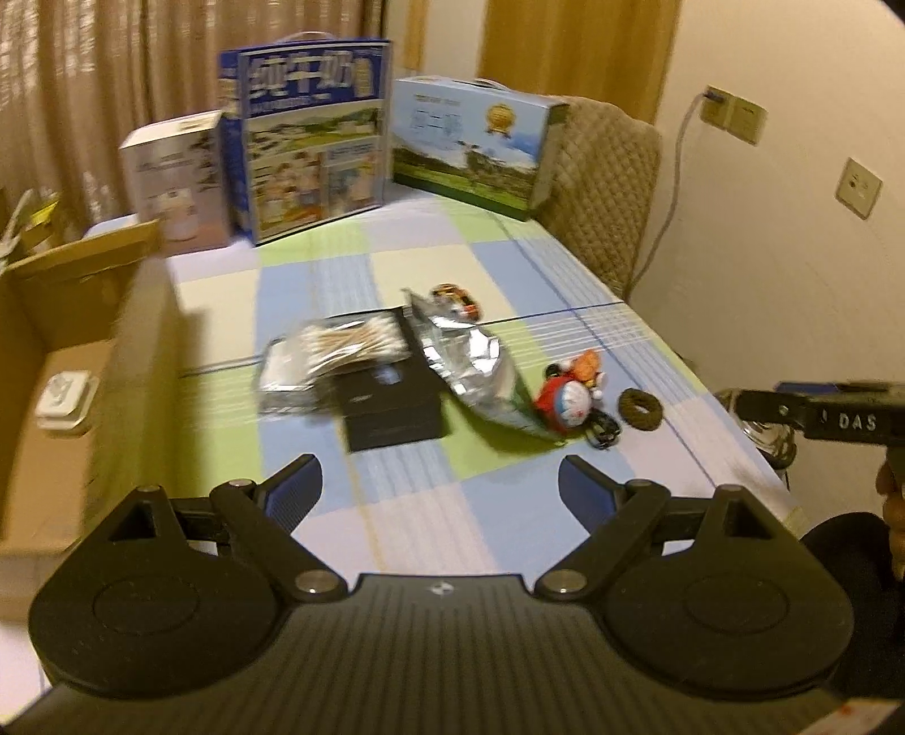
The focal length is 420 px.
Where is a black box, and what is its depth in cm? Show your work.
Pixel: (388, 404)
Edge pixels: (333, 386), (431, 370)
Size in pixels = √((431 − 333)² + (386 − 370)²) = 99 px
True size ≈ 7.9 cm
Distance from the camera = focal length × true size ÷ size in pixels = 420 × 7.9 ÷ 99 = 33.5 cm
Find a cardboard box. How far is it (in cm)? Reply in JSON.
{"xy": [92, 305], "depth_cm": 34.3}
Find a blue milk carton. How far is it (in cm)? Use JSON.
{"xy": [306, 111], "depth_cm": 46.4}
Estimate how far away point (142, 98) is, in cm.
95.6
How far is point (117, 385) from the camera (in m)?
0.202
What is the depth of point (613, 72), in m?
0.740
